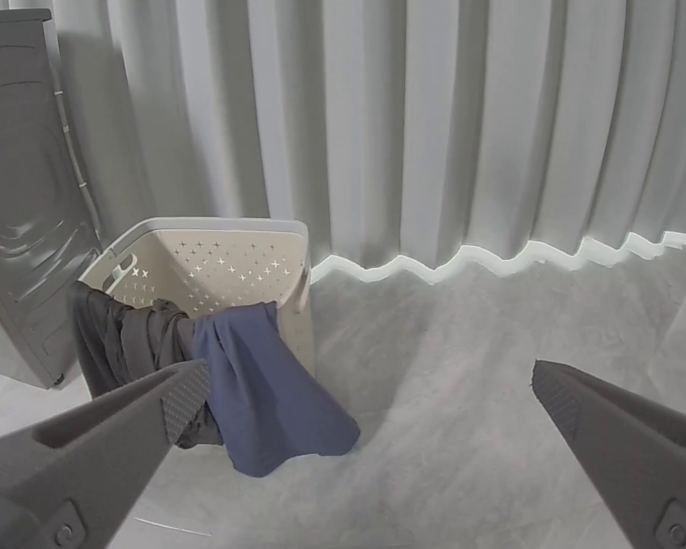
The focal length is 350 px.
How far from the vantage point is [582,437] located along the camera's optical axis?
0.08 meters

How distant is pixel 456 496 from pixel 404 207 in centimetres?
72.6

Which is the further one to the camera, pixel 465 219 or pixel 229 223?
pixel 465 219

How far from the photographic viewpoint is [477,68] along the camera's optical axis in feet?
2.43

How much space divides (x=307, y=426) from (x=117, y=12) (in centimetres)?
100.4

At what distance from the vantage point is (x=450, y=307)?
0.94 metres

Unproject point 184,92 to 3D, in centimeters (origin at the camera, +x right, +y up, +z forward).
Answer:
(-44.4, 47.5, 82.6)

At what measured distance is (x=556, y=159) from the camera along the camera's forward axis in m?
0.87

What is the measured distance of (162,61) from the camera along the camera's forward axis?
744mm

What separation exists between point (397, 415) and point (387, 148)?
632 millimetres

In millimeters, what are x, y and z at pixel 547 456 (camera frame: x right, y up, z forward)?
(375, -365, 592)

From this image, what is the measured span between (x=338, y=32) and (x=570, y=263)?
100.1 centimetres

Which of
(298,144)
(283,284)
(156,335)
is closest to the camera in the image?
(156,335)

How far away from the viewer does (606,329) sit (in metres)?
0.80

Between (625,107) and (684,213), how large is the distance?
1.915ft

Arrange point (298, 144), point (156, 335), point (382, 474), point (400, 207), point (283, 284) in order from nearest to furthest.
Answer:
point (156, 335) < point (382, 474) < point (283, 284) < point (298, 144) < point (400, 207)

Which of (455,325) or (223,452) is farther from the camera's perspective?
(455,325)

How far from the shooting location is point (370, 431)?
0.69m

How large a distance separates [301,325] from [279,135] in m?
0.50

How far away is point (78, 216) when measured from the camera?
2.623 feet

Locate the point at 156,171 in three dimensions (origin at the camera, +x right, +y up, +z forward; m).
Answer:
(-0.525, 0.264, 0.882)

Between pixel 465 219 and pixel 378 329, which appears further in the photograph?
pixel 465 219

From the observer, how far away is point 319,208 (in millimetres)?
989
